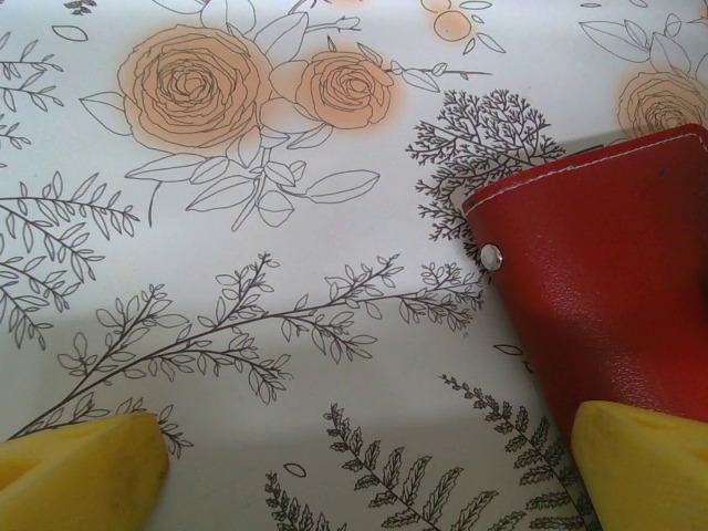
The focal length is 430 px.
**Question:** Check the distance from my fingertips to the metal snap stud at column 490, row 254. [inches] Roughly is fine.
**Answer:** 2 in, roughly.

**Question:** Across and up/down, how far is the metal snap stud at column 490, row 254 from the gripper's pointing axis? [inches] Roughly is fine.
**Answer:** The gripper should go 1 in right and 1 in up.

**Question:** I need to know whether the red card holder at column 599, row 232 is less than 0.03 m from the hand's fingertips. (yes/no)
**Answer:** no

